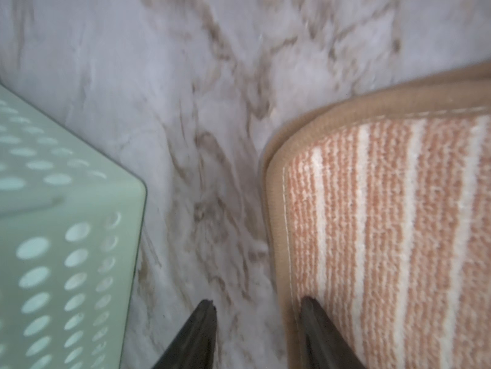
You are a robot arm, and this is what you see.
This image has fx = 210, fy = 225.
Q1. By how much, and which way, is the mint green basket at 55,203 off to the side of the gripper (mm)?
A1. left by 80

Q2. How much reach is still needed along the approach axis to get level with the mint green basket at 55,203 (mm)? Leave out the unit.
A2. 7

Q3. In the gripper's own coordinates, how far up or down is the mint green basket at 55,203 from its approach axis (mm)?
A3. up by 47

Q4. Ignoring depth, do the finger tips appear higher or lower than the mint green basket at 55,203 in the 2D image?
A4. lower

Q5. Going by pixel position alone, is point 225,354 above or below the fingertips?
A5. below

